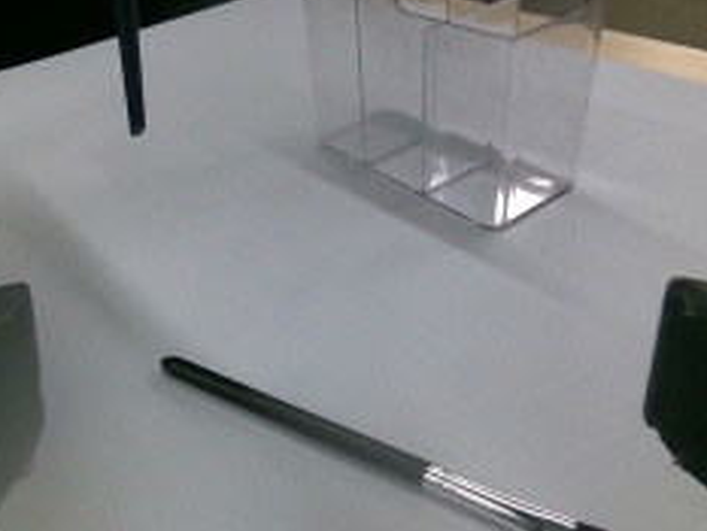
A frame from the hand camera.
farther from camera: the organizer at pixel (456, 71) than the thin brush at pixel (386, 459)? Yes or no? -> Yes
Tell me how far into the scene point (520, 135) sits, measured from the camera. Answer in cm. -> 26.8 centimetres
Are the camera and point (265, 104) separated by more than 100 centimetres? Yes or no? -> No
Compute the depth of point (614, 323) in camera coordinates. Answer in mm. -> 244 millimetres
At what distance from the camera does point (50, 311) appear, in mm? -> 264 millimetres
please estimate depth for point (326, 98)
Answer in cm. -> 33.8 centimetres
